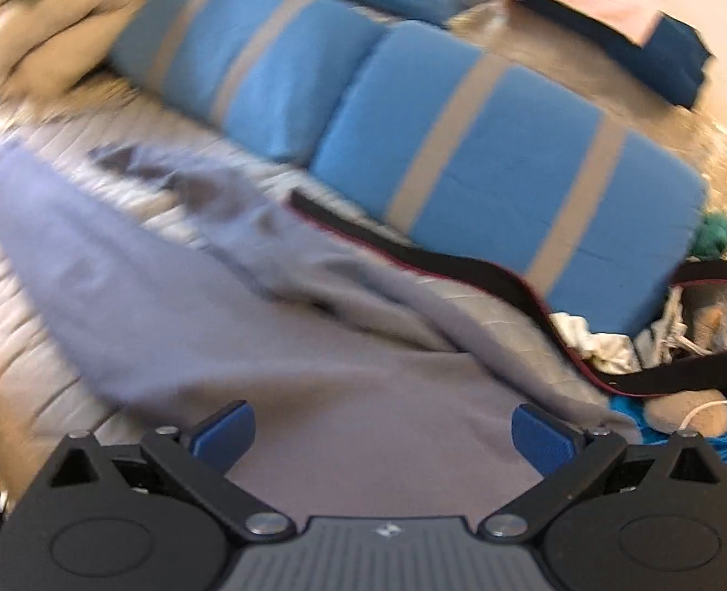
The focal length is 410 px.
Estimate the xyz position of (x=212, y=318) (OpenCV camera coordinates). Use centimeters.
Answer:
(-13.0, 1.9, 33.5)

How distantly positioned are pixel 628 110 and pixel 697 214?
0.213m

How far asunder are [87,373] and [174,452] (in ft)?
0.807

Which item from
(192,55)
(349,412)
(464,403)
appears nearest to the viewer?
(349,412)

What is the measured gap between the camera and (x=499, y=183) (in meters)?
0.528

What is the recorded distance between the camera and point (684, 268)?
0.442 m

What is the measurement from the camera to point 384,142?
580 mm

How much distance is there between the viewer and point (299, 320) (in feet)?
1.197

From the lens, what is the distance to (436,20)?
0.601 meters

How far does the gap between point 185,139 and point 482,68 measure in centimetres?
50.6

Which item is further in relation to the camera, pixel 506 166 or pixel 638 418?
pixel 506 166

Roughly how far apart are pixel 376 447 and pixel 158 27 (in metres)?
0.876

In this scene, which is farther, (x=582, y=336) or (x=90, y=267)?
(x=582, y=336)

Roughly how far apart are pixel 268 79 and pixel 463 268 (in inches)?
17.95

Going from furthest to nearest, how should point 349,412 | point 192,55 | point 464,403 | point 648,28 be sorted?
1. point 192,55
2. point 648,28
3. point 464,403
4. point 349,412

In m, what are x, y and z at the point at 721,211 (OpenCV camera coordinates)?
(0.582, -0.145, 0.463)

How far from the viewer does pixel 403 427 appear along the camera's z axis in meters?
0.308

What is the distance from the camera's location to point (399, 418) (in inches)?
12.34

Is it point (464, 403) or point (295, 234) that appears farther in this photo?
point (295, 234)

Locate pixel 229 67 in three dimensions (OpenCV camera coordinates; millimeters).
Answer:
(-246, -413, 627)

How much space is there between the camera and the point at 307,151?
2.114 ft

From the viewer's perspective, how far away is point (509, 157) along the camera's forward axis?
0.519 meters

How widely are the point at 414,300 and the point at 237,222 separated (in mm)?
217
